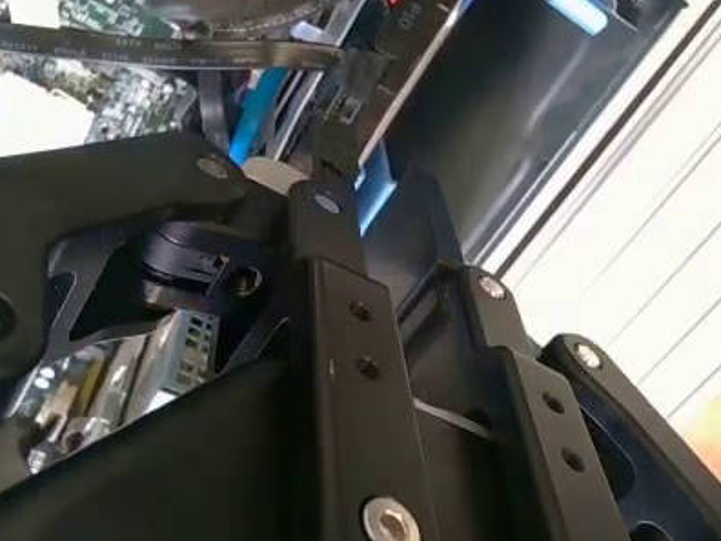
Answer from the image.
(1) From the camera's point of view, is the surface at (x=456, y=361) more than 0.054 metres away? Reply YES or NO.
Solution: YES.
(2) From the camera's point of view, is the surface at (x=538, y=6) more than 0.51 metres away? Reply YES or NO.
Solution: NO.
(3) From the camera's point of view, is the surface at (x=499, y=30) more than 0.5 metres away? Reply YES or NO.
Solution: NO.
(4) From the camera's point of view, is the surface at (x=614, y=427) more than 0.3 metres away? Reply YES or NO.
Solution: NO.
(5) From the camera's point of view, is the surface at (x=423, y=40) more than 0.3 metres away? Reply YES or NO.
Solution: NO.
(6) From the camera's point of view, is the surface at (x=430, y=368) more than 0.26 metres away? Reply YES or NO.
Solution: NO.
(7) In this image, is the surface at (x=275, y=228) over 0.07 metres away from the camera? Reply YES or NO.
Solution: YES.
